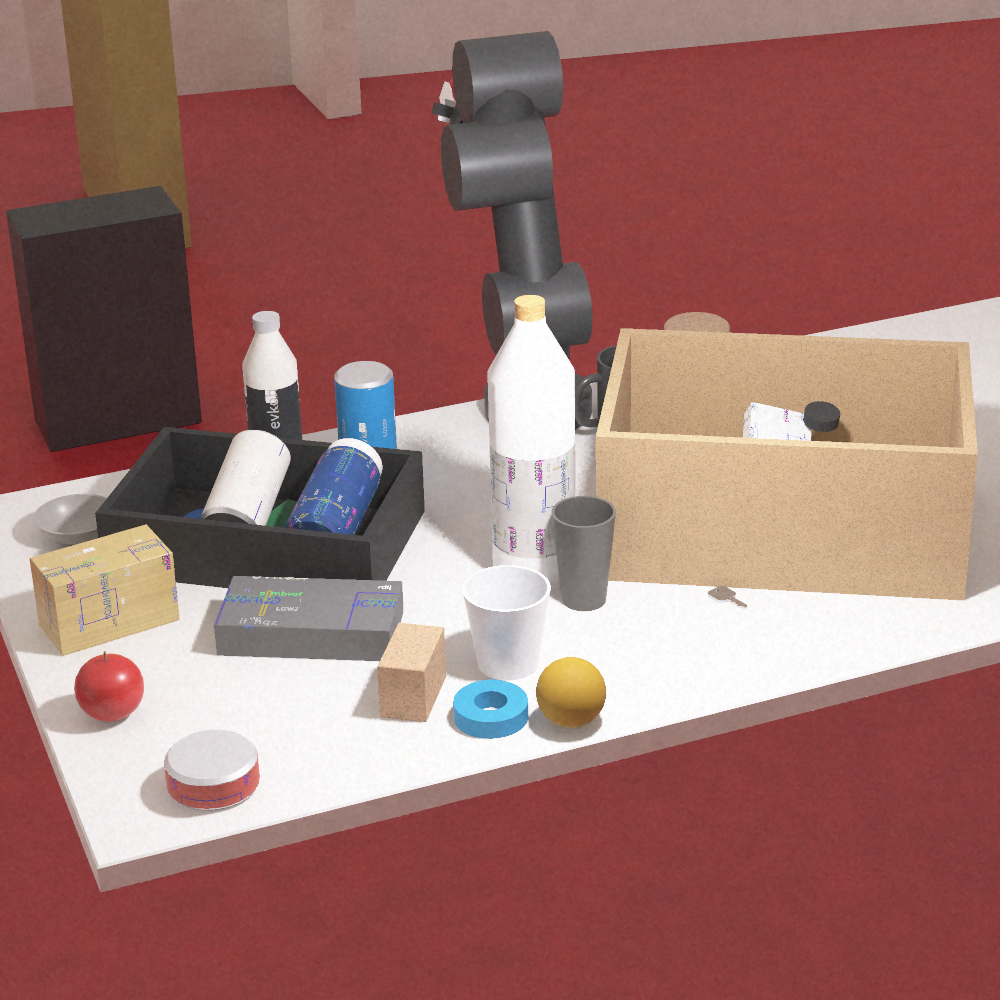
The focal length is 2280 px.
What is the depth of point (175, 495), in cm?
257.1
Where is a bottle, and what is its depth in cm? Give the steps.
Position in the image: (271, 381)
Edges: (243, 378), (297, 374)
Apparent size = sqrt((297 - 243)^2 + (378 - 374)^2) = 54 px
Physical size ≈ 6.0 cm
Depth = focal length * physical size / apparent size = 2280 * 6.0 / 54 = 253.3 cm
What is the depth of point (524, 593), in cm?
225.9
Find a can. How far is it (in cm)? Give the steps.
Position in the image: (212, 769)
Edges: (165, 774), (258, 765)
Apparent size = sqrt((258 - 165)^2 + (774 - 765)^2) = 93 px
Physical size ≈ 8.4 cm
Depth = focal length * physical size / apparent size = 2280 * 8.4 / 93 = 205.9 cm
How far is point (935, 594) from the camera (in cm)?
234.6
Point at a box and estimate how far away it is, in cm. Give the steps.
Position in the image: (308, 618)
Edges: (218, 615), (400, 621)
Apparent size = sqrt((400 - 218)^2 + (621 - 615)^2) = 182 px
Physical size ≈ 18.2 cm
Depth = focal length * physical size / apparent size = 2280 * 18.2 / 182 = 228.0 cm
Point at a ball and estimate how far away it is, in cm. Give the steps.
Position in the image: (571, 692)
Edges: (571, 657), (571, 727)
Apparent size = 727 - 657 = 70 px
Physical size ≈ 6.5 cm
Depth = focal length * physical size / apparent size = 2280 * 6.5 / 70 = 211.7 cm
